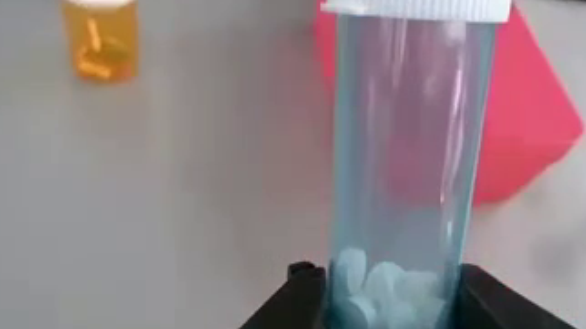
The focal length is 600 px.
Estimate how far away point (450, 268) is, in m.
0.098
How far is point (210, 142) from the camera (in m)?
0.348
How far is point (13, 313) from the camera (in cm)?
26.6
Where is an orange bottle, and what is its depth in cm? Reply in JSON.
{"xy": [95, 13], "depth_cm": 31.8}
